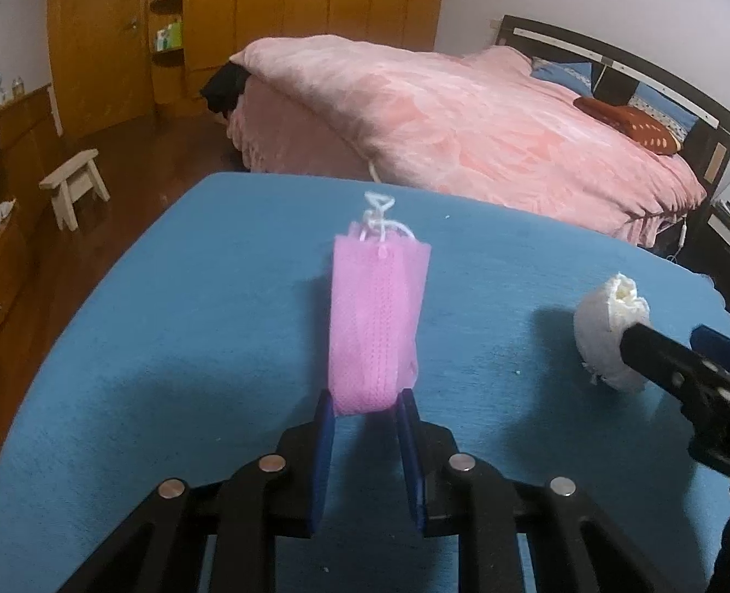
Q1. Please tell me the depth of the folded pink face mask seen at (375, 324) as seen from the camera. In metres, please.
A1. Its depth is about 0.121 metres.

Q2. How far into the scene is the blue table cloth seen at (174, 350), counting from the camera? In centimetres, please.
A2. 14.2 centimetres or so.

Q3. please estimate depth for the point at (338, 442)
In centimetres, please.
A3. I'd say 12.2 centimetres.

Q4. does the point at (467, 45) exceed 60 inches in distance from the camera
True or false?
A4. True

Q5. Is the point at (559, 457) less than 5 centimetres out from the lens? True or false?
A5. False

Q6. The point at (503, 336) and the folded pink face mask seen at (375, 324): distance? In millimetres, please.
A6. About 85 millimetres apart.

